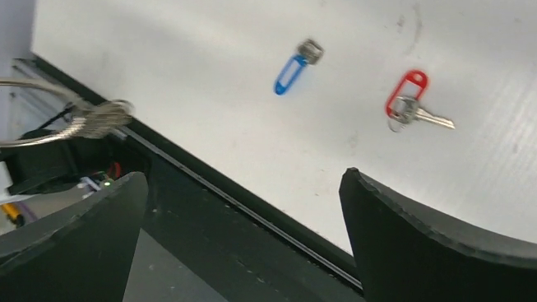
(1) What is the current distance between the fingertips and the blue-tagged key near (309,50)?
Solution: Distance is 252mm.
